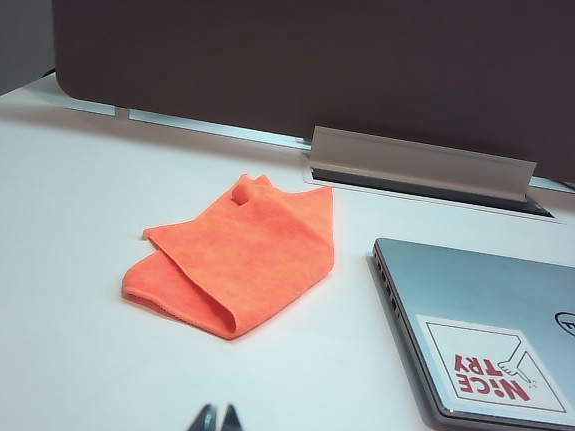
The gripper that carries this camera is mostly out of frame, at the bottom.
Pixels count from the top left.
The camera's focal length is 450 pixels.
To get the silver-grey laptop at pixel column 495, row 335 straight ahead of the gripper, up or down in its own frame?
Down.

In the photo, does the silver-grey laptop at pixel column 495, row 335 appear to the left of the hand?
No.

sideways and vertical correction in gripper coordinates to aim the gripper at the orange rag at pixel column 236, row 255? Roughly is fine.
2 cm to the left, then 14 cm down.

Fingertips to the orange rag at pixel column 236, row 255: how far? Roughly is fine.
About 34 cm.

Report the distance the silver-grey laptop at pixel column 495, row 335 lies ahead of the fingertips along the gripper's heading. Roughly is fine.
About 22 cm.

